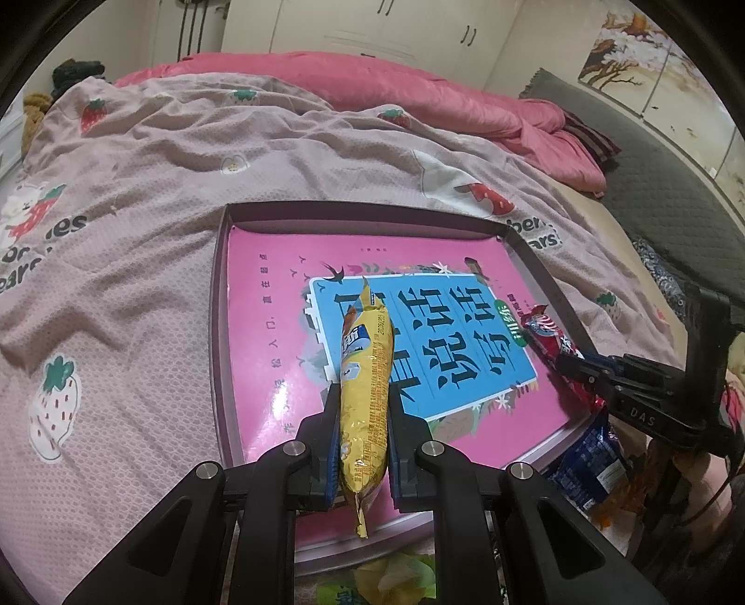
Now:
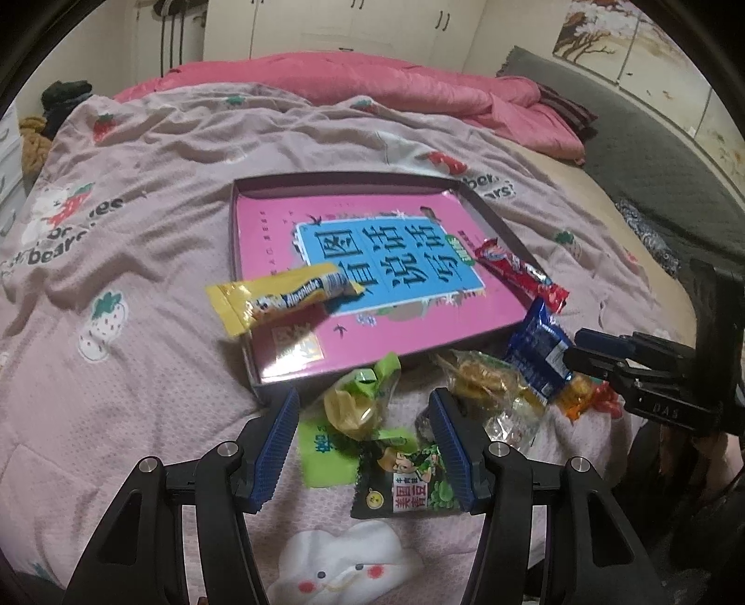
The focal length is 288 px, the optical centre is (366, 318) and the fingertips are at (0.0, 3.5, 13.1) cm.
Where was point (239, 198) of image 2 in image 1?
[231, 232]
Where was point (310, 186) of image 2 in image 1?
[330, 220]
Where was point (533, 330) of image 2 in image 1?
[591, 446]
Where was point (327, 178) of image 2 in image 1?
[353, 211]
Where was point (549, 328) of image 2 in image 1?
[608, 445]
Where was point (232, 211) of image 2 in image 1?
[220, 253]
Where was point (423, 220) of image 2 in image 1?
[469, 278]
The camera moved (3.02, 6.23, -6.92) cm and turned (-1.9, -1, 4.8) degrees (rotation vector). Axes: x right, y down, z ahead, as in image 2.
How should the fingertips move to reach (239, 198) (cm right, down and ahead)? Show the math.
Same point in image 1: (231, 232)
Lens distortion: too large to triangulate
Depth by eye: about 26.1 cm
Right of the camera: about -13.3 cm
Down from the camera: about -12.5 cm
From the fingertips = (right, down, depth) - fingertips = (-13.3, -12.5, 26.1) - (0.0, 3.5, 13.1) = (-13.3, -16.0, 13.0) cm
Would the fingertips close on that exact spot? no
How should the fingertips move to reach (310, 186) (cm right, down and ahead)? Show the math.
Same point in image 1: (330, 220)
Lens distortion: too large to triangulate
Depth by eye: about 29.5 cm
Right of the camera: about -6.3 cm
Down from the camera: about -14.9 cm
From the fingertips = (right, down, depth) - fingertips = (-6.3, -14.9, 29.5) - (0.0, 3.5, 13.1) = (-6.3, -18.4, 16.4) cm
Would the fingertips close on that exact spot? no
